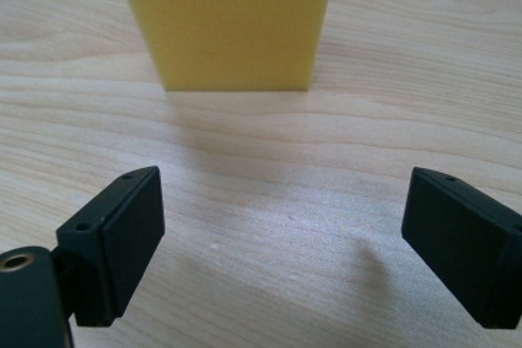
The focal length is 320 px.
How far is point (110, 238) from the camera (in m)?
0.06
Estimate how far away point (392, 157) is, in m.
0.13
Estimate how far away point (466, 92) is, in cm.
15.2
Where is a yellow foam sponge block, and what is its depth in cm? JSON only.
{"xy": [229, 45], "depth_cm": 12.4}
